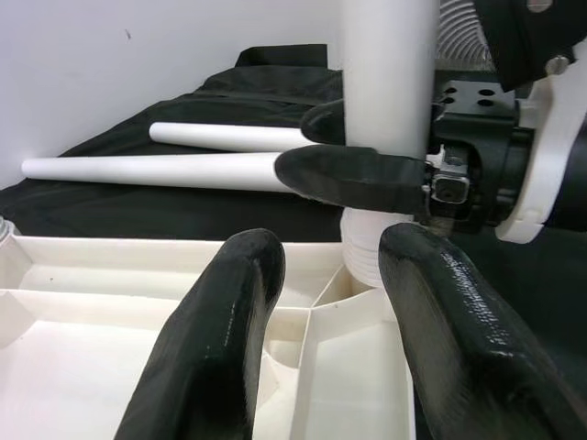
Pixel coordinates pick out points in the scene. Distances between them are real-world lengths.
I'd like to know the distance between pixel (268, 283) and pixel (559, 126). About 11.6 cm
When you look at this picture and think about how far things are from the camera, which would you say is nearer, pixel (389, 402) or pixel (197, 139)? Pixel (389, 402)
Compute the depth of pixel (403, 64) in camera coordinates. About 13.4 cm
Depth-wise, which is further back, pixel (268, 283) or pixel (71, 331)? Pixel (71, 331)
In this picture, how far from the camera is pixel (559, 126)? About 12.8 cm
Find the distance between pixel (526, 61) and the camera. About 11.6 cm
